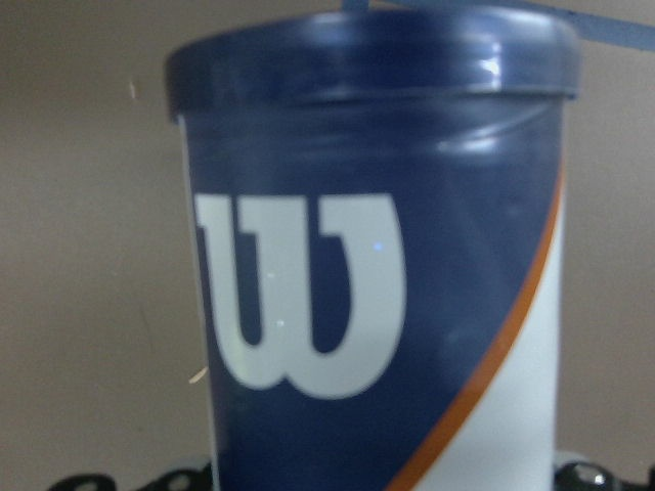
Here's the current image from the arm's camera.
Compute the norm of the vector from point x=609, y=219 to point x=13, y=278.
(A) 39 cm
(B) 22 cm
B
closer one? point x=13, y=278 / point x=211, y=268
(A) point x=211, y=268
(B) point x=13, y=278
A
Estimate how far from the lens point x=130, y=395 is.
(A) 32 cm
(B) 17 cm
B
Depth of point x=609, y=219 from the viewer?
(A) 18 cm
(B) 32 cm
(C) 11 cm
A
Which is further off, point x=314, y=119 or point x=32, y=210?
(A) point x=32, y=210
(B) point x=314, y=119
A
